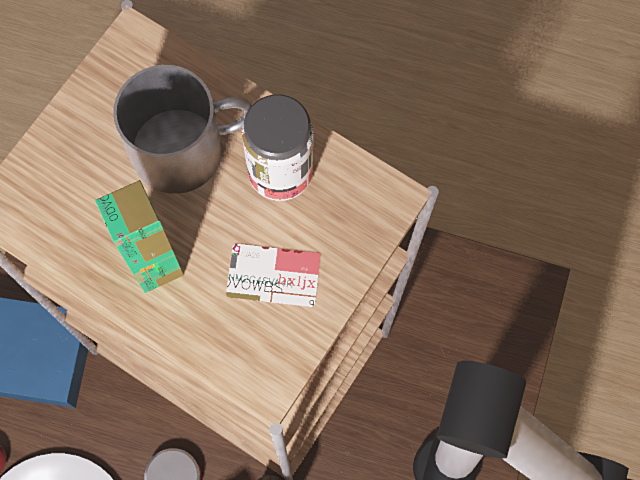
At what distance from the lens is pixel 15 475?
165.8 centimetres

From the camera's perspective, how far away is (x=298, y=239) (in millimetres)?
1052

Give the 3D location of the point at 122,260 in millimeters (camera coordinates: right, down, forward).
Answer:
(-192, 20, 1044)

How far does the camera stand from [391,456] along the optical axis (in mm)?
1690

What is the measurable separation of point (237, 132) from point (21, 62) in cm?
161.2

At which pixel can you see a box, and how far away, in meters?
(139, 236), 0.883 meters

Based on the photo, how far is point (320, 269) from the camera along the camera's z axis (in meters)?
1.044

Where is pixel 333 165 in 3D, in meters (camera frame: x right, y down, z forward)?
(0.014, -0.074, 1.075)

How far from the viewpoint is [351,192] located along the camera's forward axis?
3.500 feet

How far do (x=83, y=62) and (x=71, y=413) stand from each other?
2.523 ft

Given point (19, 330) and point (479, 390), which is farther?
point (19, 330)

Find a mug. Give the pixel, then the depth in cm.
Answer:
(171, 125), 108.1 cm

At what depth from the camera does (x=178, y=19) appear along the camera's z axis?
257.5 cm

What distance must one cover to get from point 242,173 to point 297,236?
86mm

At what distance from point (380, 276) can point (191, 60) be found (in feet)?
1.156

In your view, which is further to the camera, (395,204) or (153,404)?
(153,404)

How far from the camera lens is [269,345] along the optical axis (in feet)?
3.353

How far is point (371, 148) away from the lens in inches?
97.85

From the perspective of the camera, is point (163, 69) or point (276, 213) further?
point (276, 213)
